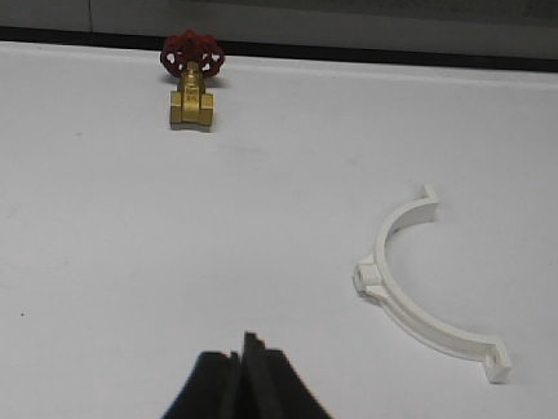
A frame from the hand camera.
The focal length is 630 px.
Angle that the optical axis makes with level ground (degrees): 45
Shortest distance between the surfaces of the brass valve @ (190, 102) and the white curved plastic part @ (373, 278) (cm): 16
